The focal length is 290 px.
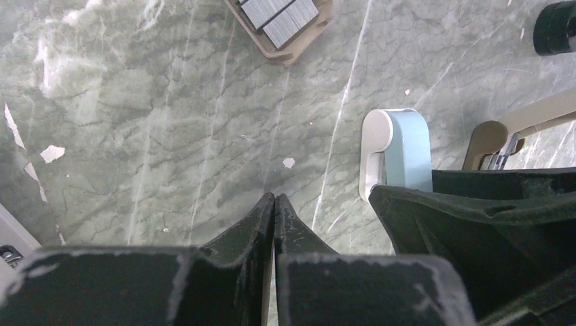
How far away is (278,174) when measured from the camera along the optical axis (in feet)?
0.56

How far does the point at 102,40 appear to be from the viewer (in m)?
0.12

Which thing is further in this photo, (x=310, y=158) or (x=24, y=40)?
(x=310, y=158)

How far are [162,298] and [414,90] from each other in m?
0.21

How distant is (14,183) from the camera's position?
0.397 ft

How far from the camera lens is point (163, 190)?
14.7cm

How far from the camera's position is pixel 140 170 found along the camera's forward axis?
140 mm

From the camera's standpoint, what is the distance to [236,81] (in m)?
0.15

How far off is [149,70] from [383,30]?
0.449ft

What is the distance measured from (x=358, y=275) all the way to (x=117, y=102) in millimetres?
134

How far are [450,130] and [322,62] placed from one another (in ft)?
0.41

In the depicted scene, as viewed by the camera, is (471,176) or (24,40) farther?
(471,176)

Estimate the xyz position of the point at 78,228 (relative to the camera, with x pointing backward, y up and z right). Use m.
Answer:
(-0.135, -0.030, -0.097)

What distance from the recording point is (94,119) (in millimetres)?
127

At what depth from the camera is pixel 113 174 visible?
13.6 cm

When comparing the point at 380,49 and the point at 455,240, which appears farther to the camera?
the point at 380,49

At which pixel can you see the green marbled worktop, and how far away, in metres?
[170, 136], 0.142 metres

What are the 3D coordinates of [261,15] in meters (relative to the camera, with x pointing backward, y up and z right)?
(-0.141, 0.072, -0.012)
